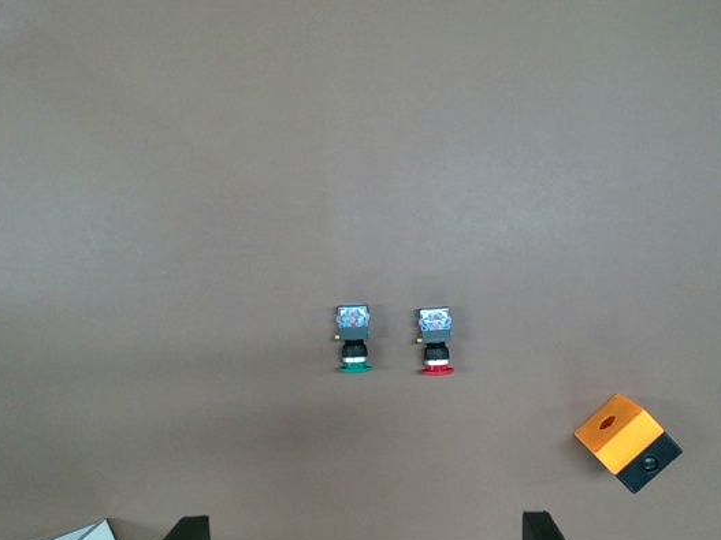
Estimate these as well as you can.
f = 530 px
Question: Tell me the width of the orange-capped switch in the real world.
Answer: 3.6 in

